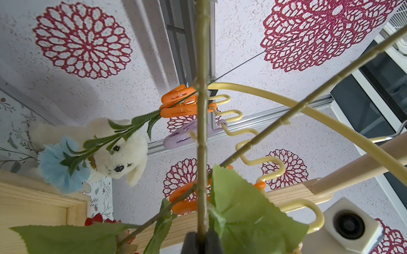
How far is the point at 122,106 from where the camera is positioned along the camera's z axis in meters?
0.588

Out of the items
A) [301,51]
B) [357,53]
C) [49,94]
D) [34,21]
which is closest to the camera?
[34,21]

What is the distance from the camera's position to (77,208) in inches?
17.23

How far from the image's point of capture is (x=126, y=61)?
468 mm

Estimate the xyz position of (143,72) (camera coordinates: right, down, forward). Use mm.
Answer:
(-153, -129, 505)

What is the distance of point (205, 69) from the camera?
0.073 metres

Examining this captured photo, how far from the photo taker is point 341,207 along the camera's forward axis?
178mm

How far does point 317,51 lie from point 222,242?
65.3 centimetres

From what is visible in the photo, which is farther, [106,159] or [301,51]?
[301,51]

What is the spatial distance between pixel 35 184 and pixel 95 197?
9.99 inches

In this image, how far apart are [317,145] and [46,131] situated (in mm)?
873

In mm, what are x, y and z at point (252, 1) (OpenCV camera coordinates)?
(102, -247, 413)

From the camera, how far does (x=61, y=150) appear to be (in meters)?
0.346

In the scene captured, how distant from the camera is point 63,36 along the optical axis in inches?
15.06

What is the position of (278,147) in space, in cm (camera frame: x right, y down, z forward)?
(30.1, 7.9, 79.2)

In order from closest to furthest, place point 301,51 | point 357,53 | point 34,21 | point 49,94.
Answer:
point 34,21
point 49,94
point 301,51
point 357,53

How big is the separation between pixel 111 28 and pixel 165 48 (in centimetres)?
11.7

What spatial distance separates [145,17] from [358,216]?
1.429ft

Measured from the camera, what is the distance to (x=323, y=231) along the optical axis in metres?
0.182

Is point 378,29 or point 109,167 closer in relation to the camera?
point 109,167

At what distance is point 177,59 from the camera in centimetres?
34.5

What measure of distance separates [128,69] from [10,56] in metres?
0.211

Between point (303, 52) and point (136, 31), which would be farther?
point (303, 52)
